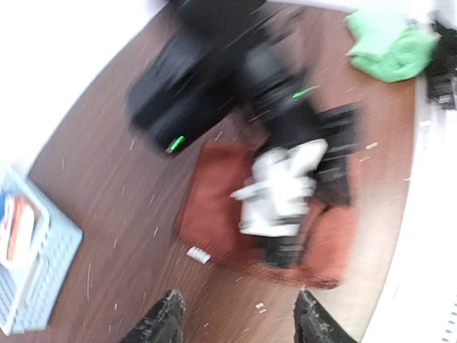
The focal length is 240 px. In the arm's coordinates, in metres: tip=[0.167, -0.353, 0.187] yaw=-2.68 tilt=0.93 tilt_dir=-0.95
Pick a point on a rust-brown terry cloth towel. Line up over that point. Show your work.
Rust-brown terry cloth towel: at (210, 214)
Where the gripper would land: (269, 298)
Offset right in the image: about -0.064 m
Offset up in the image: about 0.096 m
Image right, in the arm's axes = (cos(yaw), sin(yaw)) = (cos(-2.68), sin(-2.68)) = (-0.895, -0.445)
Image up, in the arm's axes = (-sin(yaw), cos(yaw)) = (0.445, -0.895)
Move = offset right * image right + offset up * image up = -0.064 * (-0.895, -0.445) + 0.096 * (0.445, -0.895) = (0.100, -0.057) m
New position = tip + move = (0.167, -0.353) + (0.100, -0.057) = (0.267, -0.410) m
Length of the move = sqrt(0.100^2 + (-0.057)^2) = 0.115 m
Lined up already (within 0.02 m)? 0.115 >= 0.02, so no
